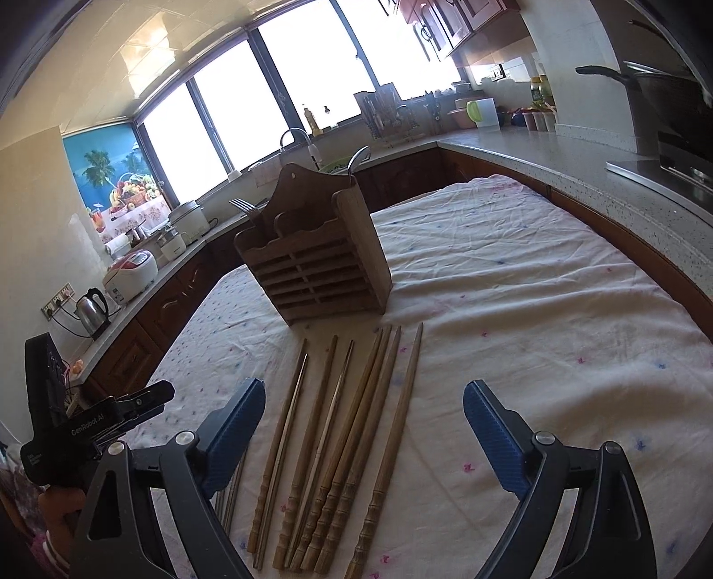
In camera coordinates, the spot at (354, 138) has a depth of 1578 mm.
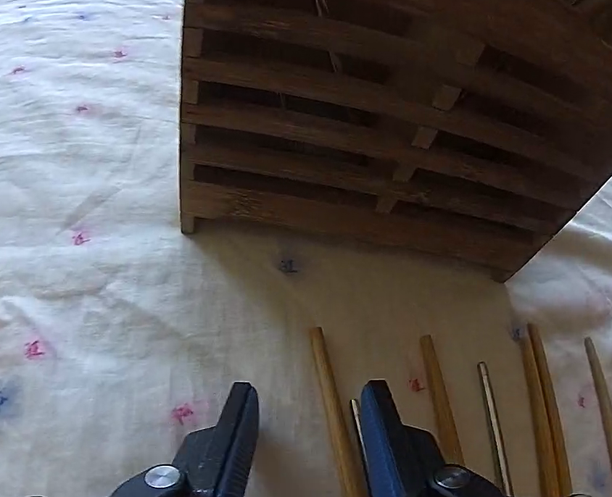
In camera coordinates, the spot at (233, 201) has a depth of 148 mm.
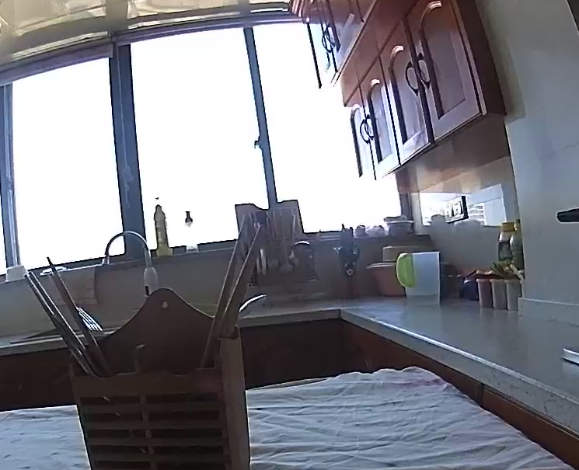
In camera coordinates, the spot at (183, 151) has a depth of 2296 mm.
